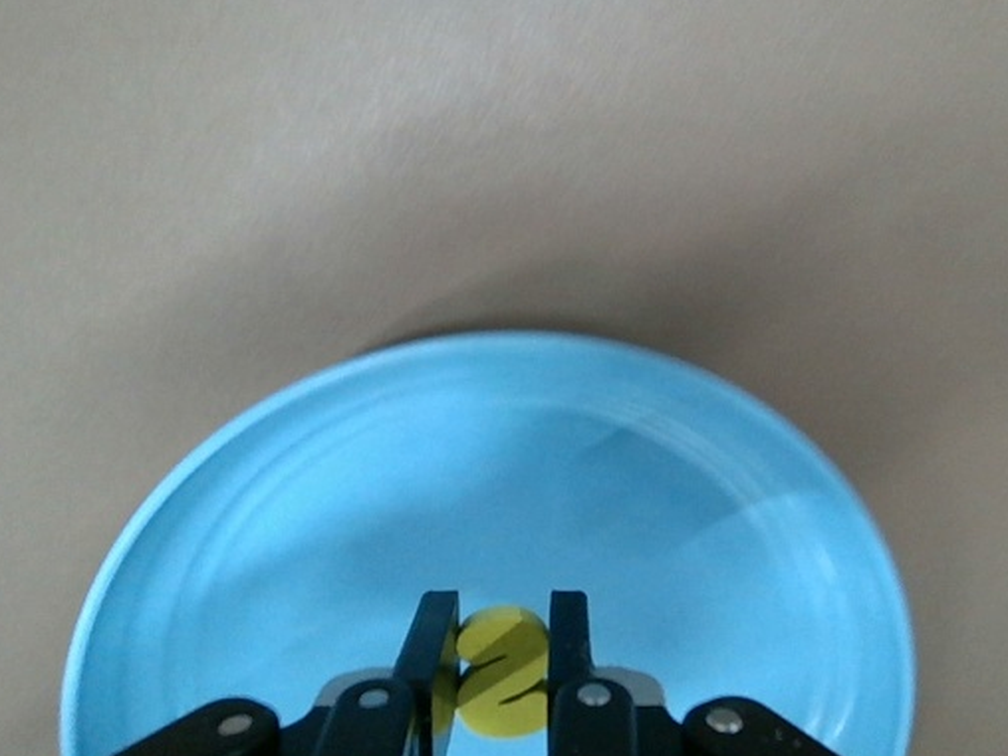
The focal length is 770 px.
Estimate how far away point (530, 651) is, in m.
0.145
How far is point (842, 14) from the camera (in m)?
0.174
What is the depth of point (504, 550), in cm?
18.8
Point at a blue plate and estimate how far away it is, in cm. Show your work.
Position in the image: (501, 467)
Opposite edges: (111, 552), (891, 561)
Span in pixels = √((891 − 111)² + (561 − 552)²) = 780 px
True span ≈ 17.8 cm
Depth = focal length × true span / span in pixels = 770 × 17.8 / 780 = 17.6 cm
